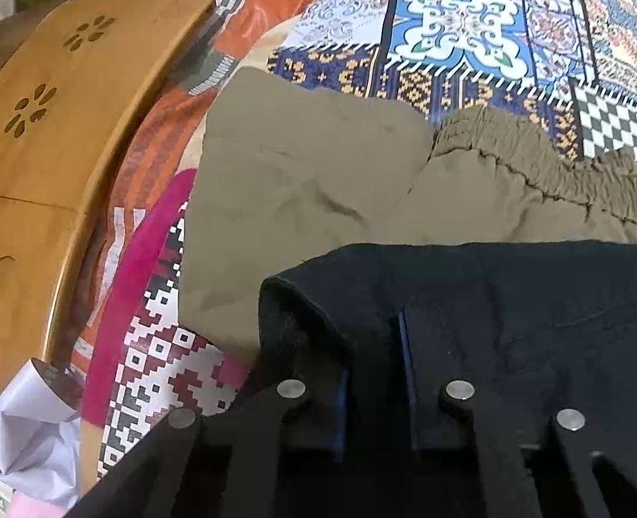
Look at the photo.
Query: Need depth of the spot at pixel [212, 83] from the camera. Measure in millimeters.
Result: 403 mm.
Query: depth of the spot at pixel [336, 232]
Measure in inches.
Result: 6.2 in.
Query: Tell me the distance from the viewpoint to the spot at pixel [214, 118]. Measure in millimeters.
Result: 188 mm.
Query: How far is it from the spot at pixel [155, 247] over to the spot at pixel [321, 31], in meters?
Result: 0.251 m.
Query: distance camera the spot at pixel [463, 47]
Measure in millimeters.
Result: 247 mm.
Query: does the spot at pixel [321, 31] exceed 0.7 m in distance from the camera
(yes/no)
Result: No.
